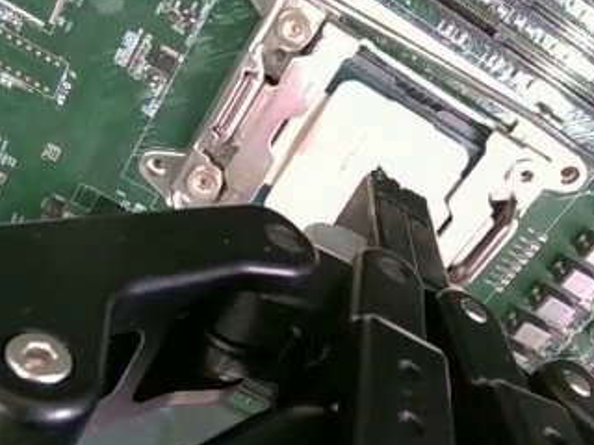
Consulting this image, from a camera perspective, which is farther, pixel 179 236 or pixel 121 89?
pixel 121 89

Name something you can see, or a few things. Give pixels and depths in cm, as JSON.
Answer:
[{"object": "cpu", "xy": [379, 128], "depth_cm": 18.1}]

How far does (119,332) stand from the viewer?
9.1 centimetres

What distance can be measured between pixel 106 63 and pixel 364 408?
0.13m

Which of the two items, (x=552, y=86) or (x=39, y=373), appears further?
(x=552, y=86)

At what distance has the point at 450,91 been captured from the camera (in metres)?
0.18

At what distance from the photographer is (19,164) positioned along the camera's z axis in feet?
0.65

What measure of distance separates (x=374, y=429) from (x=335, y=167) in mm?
114

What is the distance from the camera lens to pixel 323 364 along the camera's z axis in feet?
0.34

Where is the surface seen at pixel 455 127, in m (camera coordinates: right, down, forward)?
(0.040, -0.024, 0.185)

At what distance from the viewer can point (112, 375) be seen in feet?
0.32

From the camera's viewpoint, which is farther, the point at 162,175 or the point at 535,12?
the point at 162,175

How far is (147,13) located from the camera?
180 mm

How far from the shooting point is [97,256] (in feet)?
0.30

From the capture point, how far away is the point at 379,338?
0.10m

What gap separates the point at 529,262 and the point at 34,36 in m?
0.14

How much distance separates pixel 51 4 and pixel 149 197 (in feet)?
0.18

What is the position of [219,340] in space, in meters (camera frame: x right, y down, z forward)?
(-0.011, 0.018, 0.110)
